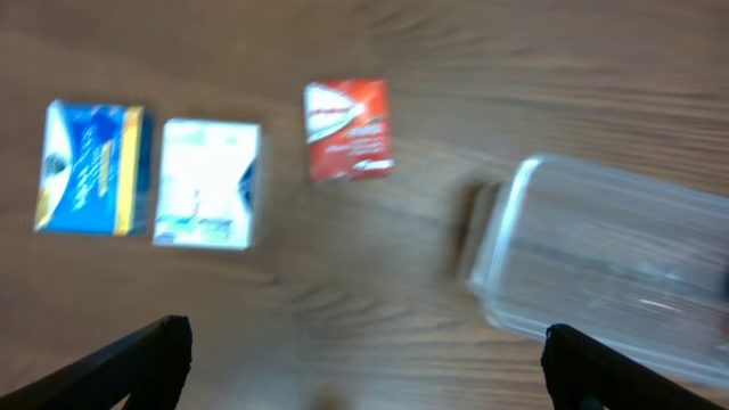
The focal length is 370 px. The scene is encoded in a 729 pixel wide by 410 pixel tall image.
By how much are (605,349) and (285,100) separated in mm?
337

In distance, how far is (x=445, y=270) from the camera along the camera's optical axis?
1.174 ft

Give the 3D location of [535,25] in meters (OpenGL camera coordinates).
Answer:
(0.171, 0.182, -0.370)

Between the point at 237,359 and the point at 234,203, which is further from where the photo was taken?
the point at 237,359

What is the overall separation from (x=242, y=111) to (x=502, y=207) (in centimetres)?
27.1

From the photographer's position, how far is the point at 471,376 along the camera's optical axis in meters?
0.356

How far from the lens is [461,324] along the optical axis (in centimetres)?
35.7

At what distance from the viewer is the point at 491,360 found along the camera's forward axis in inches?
14.05

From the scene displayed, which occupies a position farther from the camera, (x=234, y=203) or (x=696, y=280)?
(x=696, y=280)

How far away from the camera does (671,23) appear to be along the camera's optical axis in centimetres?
37.4

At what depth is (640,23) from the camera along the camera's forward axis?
373 millimetres

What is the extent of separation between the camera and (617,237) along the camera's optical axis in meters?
0.365

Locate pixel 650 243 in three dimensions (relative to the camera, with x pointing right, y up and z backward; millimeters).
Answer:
(285, -37, -366)

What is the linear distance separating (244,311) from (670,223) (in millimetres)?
429

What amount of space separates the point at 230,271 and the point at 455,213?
222mm

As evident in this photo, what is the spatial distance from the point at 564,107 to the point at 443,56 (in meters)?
0.131

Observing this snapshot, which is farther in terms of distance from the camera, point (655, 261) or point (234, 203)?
point (655, 261)

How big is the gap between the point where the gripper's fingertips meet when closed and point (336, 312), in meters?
0.268

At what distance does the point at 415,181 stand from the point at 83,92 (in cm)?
33.1

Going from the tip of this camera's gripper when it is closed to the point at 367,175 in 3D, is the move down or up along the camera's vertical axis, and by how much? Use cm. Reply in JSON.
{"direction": "up", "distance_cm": 6.1}

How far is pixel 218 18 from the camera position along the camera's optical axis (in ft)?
1.178

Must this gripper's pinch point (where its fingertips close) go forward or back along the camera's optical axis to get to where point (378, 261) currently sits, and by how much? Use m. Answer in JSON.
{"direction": "forward", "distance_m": 0.261}

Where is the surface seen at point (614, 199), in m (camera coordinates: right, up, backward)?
(0.248, 0.007, -0.366)

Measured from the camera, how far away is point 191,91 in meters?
0.356

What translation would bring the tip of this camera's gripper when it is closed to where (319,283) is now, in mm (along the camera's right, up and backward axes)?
(-43, -39, -258)
